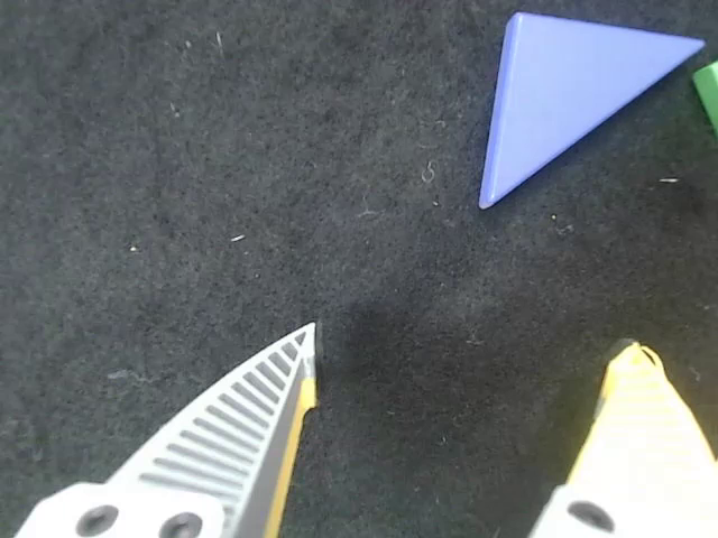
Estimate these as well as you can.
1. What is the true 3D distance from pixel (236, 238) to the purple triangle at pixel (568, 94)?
9.1 cm.
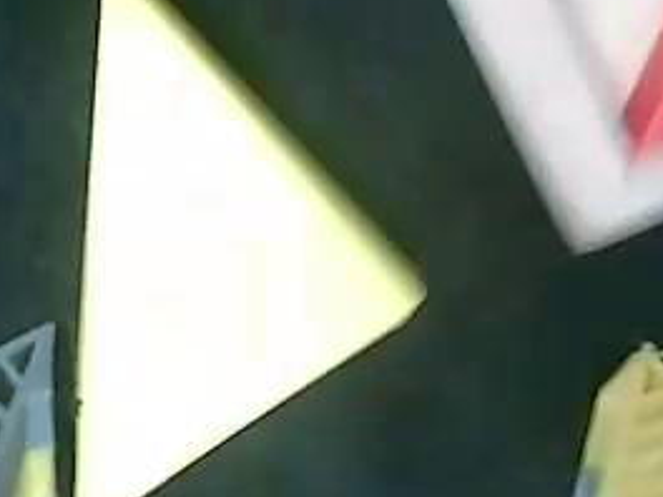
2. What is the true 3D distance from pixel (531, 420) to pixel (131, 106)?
8.5 cm.
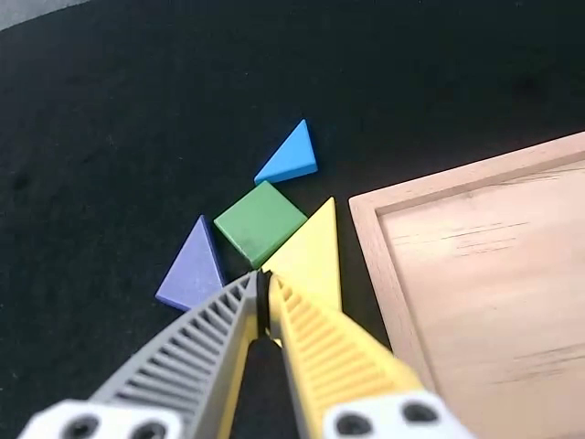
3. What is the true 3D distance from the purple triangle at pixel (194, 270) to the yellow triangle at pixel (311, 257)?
5.6 cm.
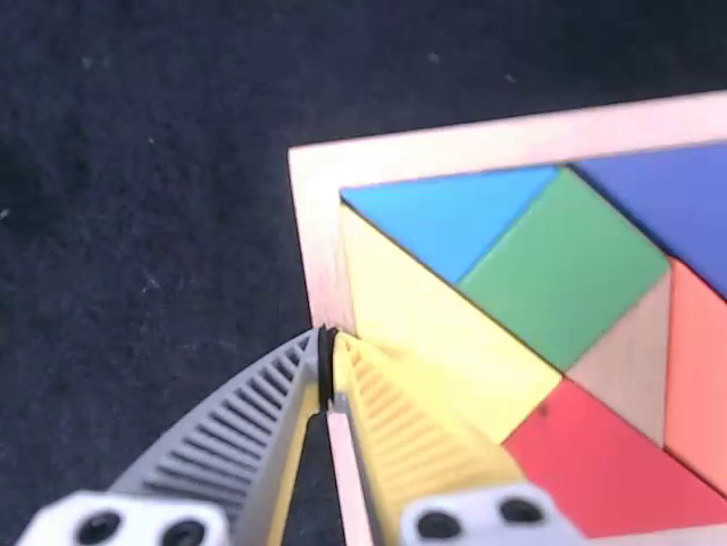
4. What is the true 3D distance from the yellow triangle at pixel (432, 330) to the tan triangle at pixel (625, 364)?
4.7 cm.
